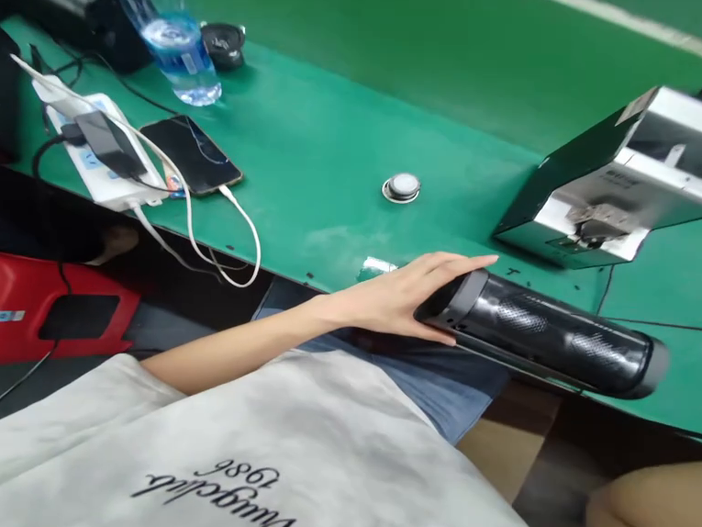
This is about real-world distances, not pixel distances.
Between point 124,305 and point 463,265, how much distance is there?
107.9 centimetres

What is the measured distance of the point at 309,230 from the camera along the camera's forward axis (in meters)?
0.386

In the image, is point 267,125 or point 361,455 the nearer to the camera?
point 361,455

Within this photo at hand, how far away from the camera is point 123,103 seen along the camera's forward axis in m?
0.406

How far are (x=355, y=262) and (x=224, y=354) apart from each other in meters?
0.217

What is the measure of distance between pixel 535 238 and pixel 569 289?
12.1 cm

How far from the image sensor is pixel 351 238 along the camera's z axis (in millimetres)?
389

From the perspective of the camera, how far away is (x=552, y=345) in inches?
11.40

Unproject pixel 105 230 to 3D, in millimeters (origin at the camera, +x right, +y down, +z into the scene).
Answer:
(-836, -147, 936)

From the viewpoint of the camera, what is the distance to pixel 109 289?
84.8cm

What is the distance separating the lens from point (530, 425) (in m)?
0.730

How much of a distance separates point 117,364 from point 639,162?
555 mm

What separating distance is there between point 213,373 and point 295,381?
9.5 cm

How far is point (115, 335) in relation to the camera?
34.95 inches

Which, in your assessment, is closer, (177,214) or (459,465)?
(459,465)

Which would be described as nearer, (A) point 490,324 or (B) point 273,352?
(A) point 490,324

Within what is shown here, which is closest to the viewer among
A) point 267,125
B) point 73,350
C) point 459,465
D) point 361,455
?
point 361,455

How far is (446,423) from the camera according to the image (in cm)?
47.3

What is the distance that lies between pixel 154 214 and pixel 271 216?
5.90 inches

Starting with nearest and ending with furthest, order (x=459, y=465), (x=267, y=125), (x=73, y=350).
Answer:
(x=459, y=465) → (x=267, y=125) → (x=73, y=350)

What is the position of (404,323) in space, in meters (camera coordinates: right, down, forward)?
(0.058, 0.087, 0.312)

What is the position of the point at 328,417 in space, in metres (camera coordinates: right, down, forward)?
(-0.024, 0.220, 0.293)

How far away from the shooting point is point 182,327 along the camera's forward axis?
0.982 meters
